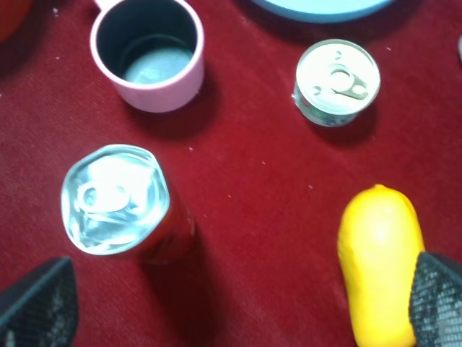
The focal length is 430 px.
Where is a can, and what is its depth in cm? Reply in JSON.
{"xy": [337, 75], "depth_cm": 35.9}
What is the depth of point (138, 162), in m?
0.22
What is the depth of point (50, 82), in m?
0.39
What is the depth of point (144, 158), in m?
0.22
